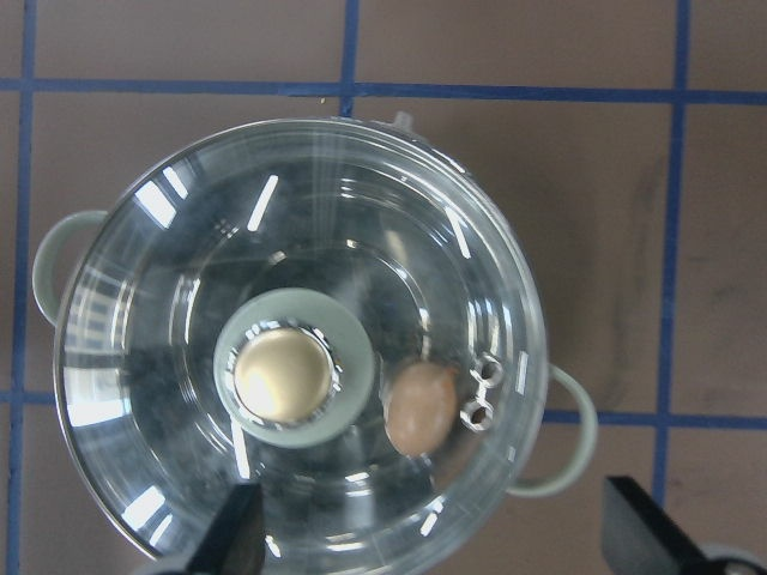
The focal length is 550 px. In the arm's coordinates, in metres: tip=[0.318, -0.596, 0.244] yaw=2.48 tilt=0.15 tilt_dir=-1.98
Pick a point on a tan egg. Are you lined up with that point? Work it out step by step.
Tan egg: at (422, 401)
Where the gripper would land: (420, 411)
Error right in the picture ≈ 0.001 m
Error up in the picture ≈ 0.005 m
Picture right, in the arm's axes = (cos(yaw), sin(yaw)) = (cos(2.48), sin(2.48)) = (-0.789, 0.614)
Picture up, in the arm's axes = (-sin(yaw), cos(yaw)) = (-0.614, -0.789)
Move = error right × picture right + error up × picture up = 0.001 × (-0.789, 0.614) + 0.005 × (-0.614, -0.789) = (-0.004, -0.003) m
Target = tip + move = (0.318, -0.596) + (-0.004, -0.003) = (0.314, -0.599) m
Length of the move = √((-0.004)² + (-0.003)²) = 0.005 m
Lined up (within 0.02 m)? 0.005 < 0.02, so yes
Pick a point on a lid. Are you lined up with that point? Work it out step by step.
Lid: at (302, 314)
Where the gripper would land: (420, 411)
Error right in the picture ≈ -0.050 m
Error up in the picture ≈ 0.053 m
Picture right, in the arm's axes = (cos(yaw), sin(yaw)) = (cos(2.48), sin(2.48)) = (-0.789, 0.614)
Picture up, in the arm's axes = (-sin(yaw), cos(yaw)) = (-0.614, -0.789)
Move = error right × picture right + error up × picture up = -0.050 × (-0.789, 0.614) + 0.053 × (-0.614, -0.789) = (0.007, -0.073) m
Target = tip + move = (0.318, -0.596) + (0.007, -0.073) = (0.325, -0.669) m
Length of the move = √(0.007² + (-0.073)²) = 0.073 m
Lined up (within 0.02 m)? 0.073 ≥ 0.02, so no
